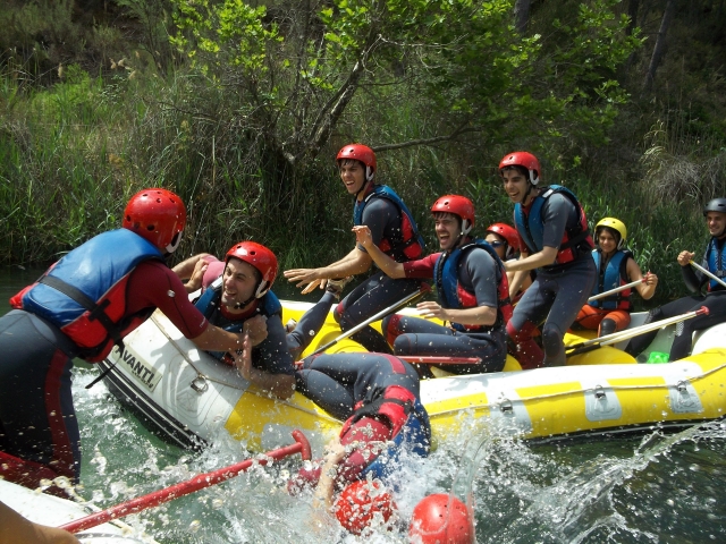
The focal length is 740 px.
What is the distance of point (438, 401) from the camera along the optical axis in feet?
14.8

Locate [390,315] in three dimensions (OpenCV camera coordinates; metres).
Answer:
(0.20, 0.31, 5.26)

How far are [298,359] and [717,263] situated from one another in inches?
150

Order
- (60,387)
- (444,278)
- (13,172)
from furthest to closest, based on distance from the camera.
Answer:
(13,172) → (444,278) → (60,387)

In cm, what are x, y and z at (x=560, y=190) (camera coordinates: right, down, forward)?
(144, -59, 534)

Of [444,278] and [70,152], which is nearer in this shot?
[444,278]

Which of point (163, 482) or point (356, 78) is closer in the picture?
point (163, 482)

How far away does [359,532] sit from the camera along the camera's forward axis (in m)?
3.13

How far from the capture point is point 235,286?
3.95 meters

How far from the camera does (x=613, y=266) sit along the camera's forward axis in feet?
22.1

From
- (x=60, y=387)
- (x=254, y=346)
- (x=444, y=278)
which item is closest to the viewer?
(x=60, y=387)

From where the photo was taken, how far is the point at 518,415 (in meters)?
4.59

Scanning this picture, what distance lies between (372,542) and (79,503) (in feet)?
3.97

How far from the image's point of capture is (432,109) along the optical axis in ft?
32.8

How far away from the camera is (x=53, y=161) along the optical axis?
938 centimetres

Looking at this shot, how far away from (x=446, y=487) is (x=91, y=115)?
8580 mm

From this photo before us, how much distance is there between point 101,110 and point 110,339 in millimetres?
8079

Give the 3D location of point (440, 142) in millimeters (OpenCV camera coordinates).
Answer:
(1104, -1846, 10453)

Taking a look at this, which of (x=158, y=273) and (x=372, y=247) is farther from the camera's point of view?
(x=372, y=247)

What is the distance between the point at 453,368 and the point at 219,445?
166 cm

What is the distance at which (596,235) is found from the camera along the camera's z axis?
6.92 metres

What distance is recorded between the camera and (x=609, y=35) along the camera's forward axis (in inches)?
378

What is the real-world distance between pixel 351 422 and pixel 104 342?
131cm
